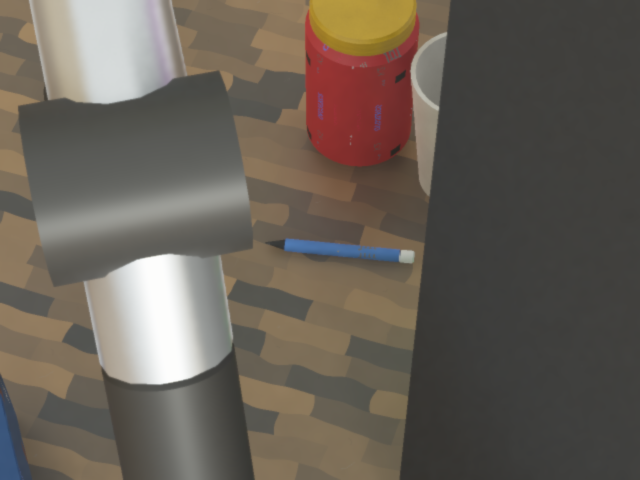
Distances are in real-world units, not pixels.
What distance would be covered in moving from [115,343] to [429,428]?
0.23 meters

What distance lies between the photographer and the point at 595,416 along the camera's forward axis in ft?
1.70

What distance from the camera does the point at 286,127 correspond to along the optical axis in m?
1.00

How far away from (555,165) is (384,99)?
0.47m

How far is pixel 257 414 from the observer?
87.0 centimetres

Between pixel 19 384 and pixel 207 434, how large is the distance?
387 mm

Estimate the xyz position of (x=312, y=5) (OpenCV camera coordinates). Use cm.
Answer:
(-0.5, -14.7, 89.1)

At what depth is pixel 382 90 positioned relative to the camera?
910 millimetres

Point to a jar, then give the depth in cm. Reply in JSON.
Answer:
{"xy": [360, 78], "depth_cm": 89.7}

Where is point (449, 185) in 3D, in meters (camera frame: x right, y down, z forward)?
(0.049, -0.021, 0.539)

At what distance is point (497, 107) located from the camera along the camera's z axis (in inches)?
18.72

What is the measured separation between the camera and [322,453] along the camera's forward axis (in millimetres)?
855

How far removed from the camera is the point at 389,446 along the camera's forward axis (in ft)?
2.81

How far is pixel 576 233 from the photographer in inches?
18.35

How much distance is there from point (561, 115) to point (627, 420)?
0.393 feet

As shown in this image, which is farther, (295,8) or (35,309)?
(295,8)

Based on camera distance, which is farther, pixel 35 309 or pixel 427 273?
pixel 35 309

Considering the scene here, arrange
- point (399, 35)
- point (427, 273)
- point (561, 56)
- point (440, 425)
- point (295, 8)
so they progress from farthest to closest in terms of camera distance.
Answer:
point (295, 8) → point (399, 35) → point (440, 425) → point (427, 273) → point (561, 56)
